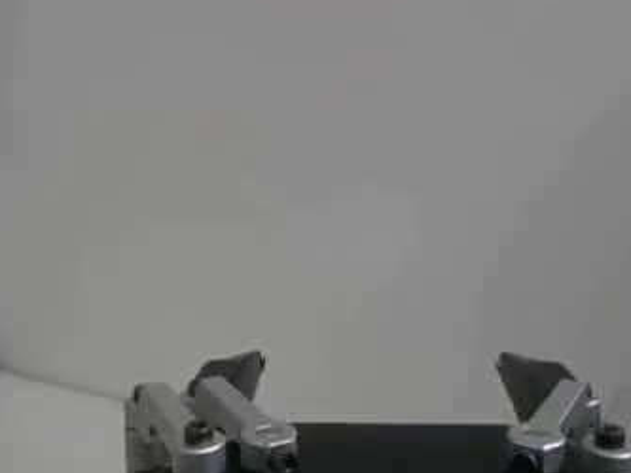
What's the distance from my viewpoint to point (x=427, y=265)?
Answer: Looks like 544 mm.
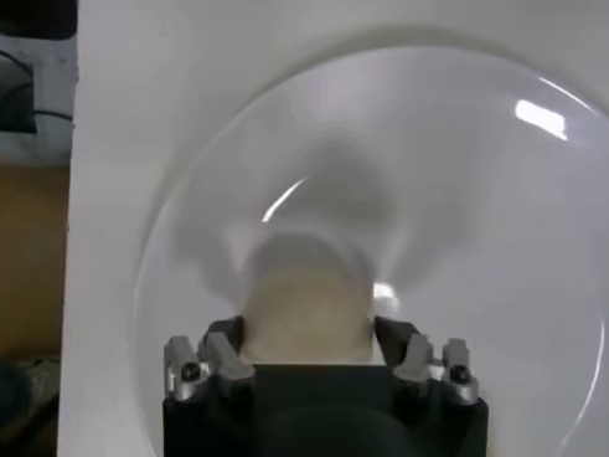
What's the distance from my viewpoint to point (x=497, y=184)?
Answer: Looks like 241 mm.
